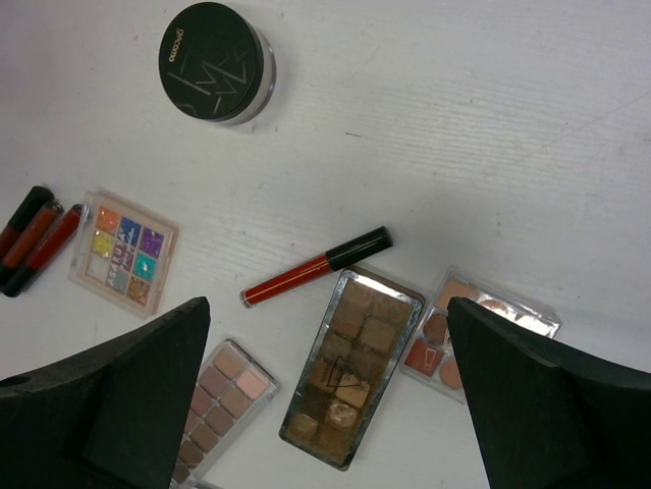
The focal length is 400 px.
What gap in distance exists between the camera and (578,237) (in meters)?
0.208

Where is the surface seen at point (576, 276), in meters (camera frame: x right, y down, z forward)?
(0.134, 0.017, 0.211)

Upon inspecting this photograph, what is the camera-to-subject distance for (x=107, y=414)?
83 mm

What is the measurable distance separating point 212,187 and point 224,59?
0.080m

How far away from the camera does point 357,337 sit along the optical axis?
245 mm

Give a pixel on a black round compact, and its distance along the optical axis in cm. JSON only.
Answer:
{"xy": [211, 62], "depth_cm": 22.1}

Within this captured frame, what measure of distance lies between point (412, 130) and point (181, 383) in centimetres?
17.3

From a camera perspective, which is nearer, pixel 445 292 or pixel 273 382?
pixel 445 292

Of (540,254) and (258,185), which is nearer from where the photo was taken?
(540,254)

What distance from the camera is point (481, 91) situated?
0.211 m

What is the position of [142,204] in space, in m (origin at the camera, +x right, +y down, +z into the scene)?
(-0.128, -0.028, 0.280)

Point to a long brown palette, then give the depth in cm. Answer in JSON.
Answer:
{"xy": [353, 367], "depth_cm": 24.9}

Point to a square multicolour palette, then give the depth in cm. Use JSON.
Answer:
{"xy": [122, 263], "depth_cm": 28.8}

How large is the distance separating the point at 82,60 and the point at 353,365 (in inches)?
10.80

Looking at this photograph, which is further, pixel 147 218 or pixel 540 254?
pixel 147 218

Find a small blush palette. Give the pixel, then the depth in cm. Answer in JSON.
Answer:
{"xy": [436, 328], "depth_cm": 23.2}

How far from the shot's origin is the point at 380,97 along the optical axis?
225mm

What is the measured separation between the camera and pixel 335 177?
23.9cm

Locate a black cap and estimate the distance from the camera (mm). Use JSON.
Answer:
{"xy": [360, 248], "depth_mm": 231}

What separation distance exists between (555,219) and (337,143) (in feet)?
0.416

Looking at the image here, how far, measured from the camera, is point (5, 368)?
0.343 metres

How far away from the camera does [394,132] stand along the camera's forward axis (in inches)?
8.90
